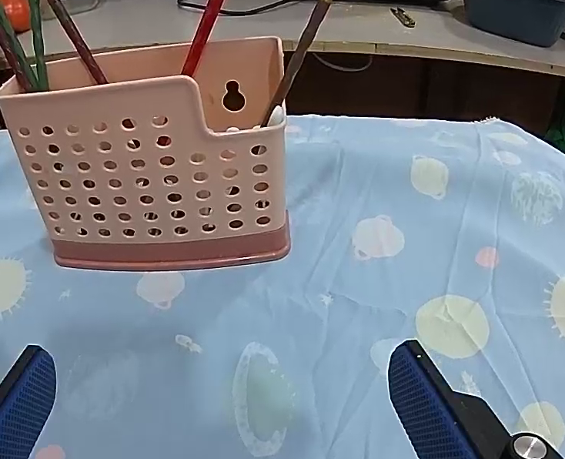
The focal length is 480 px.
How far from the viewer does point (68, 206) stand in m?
0.309

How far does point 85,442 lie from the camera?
23.7 cm

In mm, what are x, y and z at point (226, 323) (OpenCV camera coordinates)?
(-35, 61, 303)

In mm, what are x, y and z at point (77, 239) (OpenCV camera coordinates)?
(-150, 8, 329)

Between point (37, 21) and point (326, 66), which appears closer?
point (37, 21)

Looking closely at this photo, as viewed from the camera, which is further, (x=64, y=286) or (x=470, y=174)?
(x=470, y=174)

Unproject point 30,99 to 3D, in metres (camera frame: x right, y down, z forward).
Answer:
(-0.150, -0.079, 0.251)

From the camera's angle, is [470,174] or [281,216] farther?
[470,174]

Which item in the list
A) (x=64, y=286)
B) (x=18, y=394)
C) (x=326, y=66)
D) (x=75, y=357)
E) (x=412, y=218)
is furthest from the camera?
(x=326, y=66)

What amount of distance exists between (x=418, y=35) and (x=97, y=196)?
54.3cm

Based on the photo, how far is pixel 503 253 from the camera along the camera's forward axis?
338 millimetres

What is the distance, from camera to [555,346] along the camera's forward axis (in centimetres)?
27.7

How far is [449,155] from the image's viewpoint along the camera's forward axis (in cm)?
40.4

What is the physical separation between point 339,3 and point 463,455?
81.3 centimetres

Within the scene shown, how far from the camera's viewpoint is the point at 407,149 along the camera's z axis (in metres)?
0.418

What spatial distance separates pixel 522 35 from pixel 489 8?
0.068 meters

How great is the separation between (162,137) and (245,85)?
0.076 m

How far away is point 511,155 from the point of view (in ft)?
1.351

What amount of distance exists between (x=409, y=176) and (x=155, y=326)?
0.238 m

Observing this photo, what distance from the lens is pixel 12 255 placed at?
349mm

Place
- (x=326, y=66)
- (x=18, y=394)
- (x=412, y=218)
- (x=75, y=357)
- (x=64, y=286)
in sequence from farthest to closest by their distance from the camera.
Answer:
(x=326, y=66), (x=412, y=218), (x=64, y=286), (x=75, y=357), (x=18, y=394)

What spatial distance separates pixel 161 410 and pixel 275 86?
218 millimetres

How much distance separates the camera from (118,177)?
29.1cm
